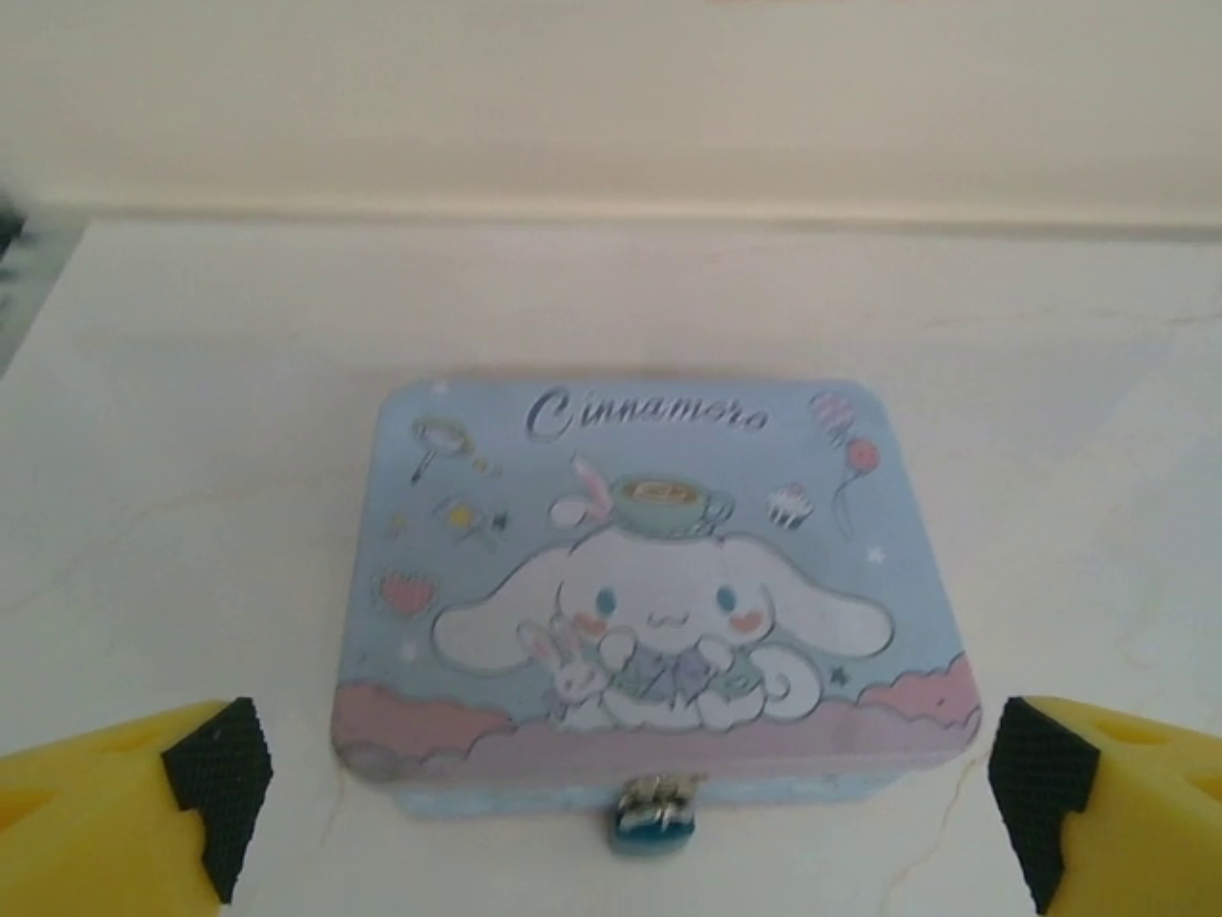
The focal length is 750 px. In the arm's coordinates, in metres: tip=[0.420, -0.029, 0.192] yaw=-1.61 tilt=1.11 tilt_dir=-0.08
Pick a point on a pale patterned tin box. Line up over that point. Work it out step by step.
Pale patterned tin box: pixel (621, 581)
Spot straight below the gripper: (582, 914)
Gap right in the picture ≈ 0.008 m
Gap up in the picture ≈ 0.075 m
Picture right, in the arm's axes = (cos(yaw), sin(yaw)) = (cos(-1.61), sin(-1.61)) = (-0.039, -0.999)
Picture up, in the arm's axes = (-sin(yaw), cos(yaw)) = (0.999, -0.039)
Move = gap right × picture right + gap up × picture up = 0.008 × (-0.039, -0.999) + 0.075 × (0.999, -0.039) = (0.075, -0.011) m
New position = tip + move = (0.420, -0.029) + (0.075, -0.011) = (0.495, -0.040) m
Length of the move = √(0.075² + (-0.011)²) = 0.076 m
Lined up before the move (within 0.02 m)? 0.076 ≥ 0.02, so no
